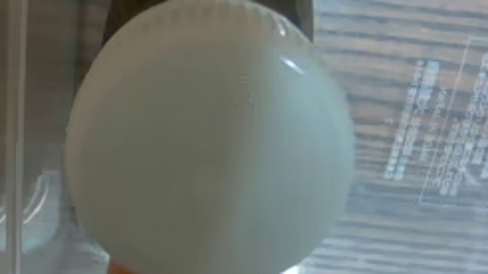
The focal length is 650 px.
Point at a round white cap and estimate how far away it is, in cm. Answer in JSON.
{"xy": [213, 134], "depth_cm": 6.1}
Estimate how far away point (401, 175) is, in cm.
18.9
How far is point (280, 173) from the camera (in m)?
0.06
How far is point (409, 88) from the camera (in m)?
0.18
